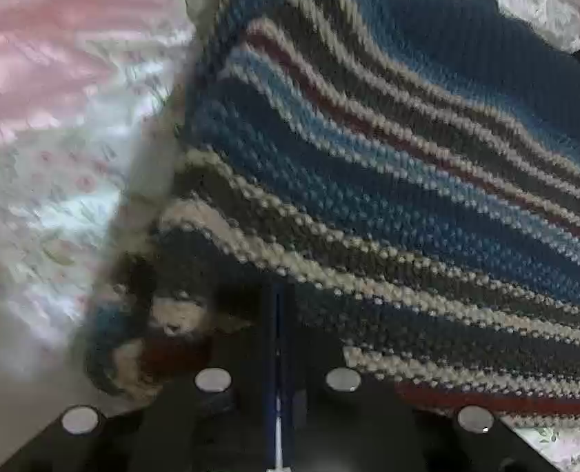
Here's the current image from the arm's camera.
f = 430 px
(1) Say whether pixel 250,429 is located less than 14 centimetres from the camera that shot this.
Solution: yes
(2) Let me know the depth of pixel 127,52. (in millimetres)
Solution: 174 millimetres
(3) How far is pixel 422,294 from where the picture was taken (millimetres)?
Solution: 162 millimetres
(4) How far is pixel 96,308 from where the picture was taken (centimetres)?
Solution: 13.5 centimetres
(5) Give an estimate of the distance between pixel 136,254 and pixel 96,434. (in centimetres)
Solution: 8.7 centimetres
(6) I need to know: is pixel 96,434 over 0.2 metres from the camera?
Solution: no
